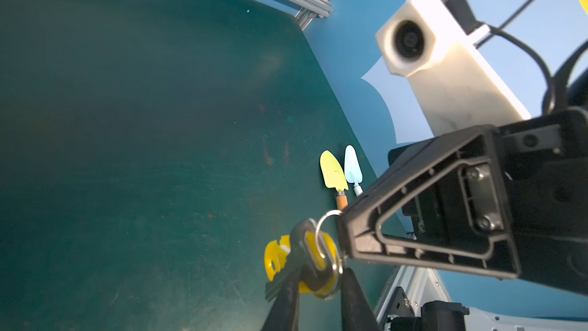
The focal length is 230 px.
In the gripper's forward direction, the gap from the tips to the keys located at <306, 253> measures 0.9 cm.
